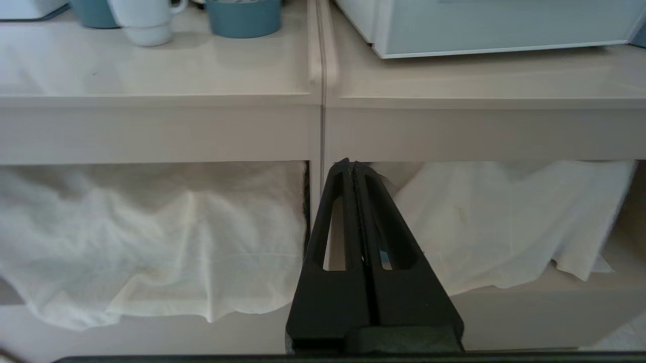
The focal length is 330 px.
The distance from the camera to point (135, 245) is 0.688m.
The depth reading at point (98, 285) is 0.720m.
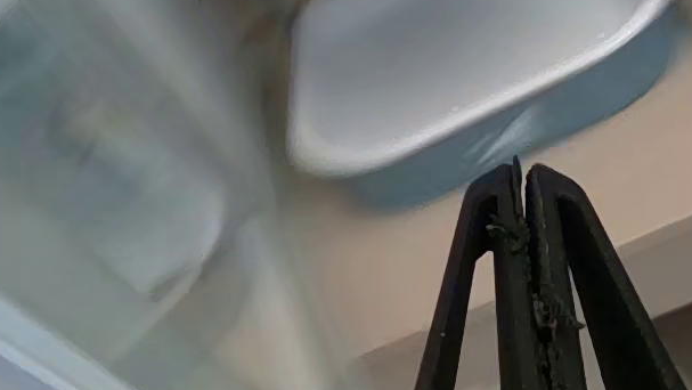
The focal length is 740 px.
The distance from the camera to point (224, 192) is 0.625m.
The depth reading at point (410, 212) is 0.602m.
